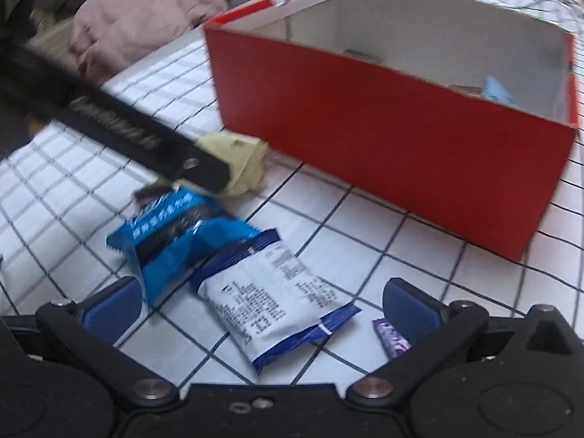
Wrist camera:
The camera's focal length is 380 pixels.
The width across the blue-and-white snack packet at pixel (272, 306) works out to 6 centimeters.
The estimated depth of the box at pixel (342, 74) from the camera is 22 centimeters.
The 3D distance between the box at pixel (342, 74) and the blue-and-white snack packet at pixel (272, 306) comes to 14 centimeters.
